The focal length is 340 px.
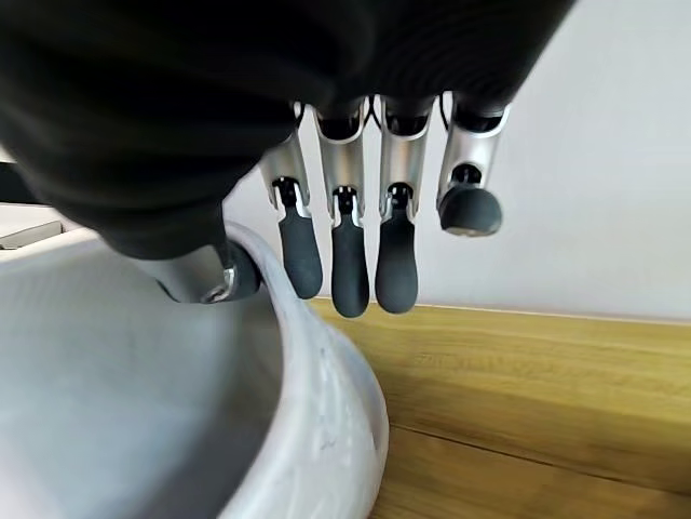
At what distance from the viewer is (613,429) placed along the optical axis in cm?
15.3

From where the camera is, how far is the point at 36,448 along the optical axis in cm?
15.8

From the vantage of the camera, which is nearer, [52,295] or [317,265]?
[317,265]

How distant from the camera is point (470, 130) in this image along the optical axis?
0.101 m

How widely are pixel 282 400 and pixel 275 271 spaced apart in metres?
0.043

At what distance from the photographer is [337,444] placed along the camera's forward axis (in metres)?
0.109

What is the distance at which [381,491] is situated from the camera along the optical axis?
15.6 cm

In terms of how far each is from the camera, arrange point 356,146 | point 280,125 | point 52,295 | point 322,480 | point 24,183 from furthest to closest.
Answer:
point 24,183 → point 52,295 → point 356,146 → point 322,480 → point 280,125

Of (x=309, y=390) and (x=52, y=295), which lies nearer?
(x=309, y=390)

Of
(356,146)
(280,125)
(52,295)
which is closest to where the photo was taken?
(280,125)

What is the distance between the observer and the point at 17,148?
0.051m

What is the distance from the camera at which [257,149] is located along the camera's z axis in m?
0.060

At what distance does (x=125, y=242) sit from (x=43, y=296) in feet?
0.396

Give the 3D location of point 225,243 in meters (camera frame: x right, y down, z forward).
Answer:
(-0.029, -0.009, 0.096)

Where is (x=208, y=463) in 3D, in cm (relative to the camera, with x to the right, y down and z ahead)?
(-6.6, 10.3, 18.5)

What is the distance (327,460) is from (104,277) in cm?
13.8

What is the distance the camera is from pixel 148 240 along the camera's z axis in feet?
0.250

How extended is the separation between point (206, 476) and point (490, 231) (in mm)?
185

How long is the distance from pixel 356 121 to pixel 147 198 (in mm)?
75

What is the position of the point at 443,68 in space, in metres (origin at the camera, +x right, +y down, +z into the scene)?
(0.021, -0.038, 0.062)

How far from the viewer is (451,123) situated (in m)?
0.105

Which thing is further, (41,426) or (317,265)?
(41,426)

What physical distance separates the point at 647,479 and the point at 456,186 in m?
0.157
